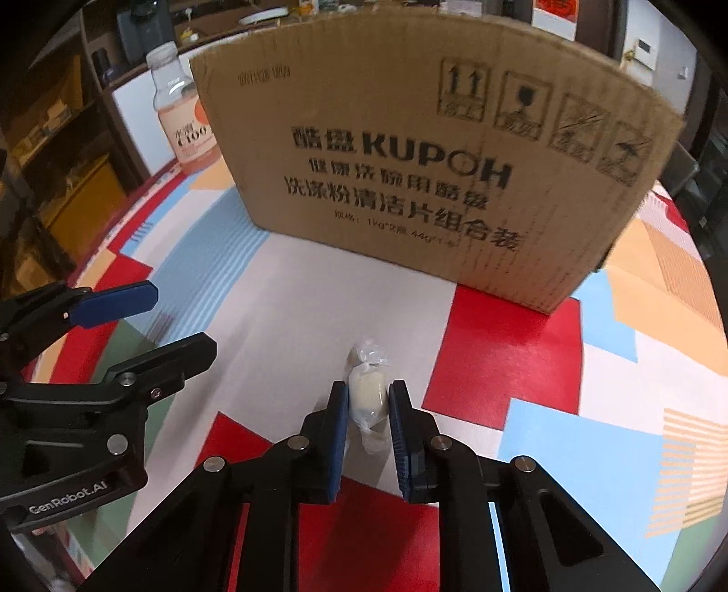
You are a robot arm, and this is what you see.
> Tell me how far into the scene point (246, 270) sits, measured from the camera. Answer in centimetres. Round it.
19
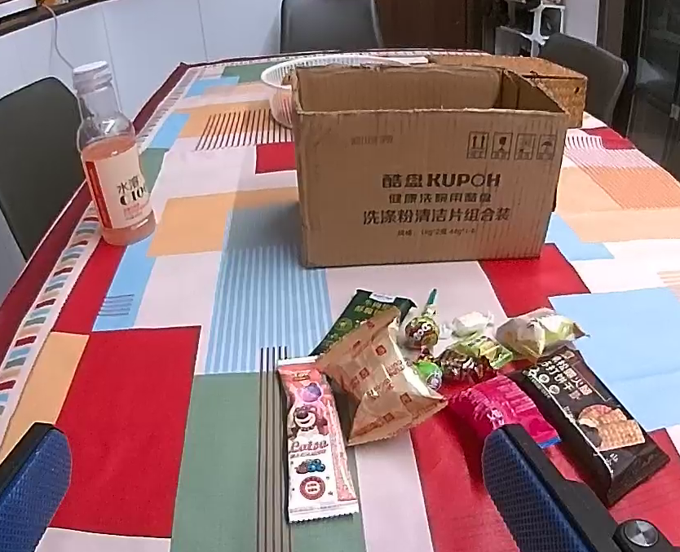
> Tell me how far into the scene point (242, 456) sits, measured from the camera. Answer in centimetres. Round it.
30
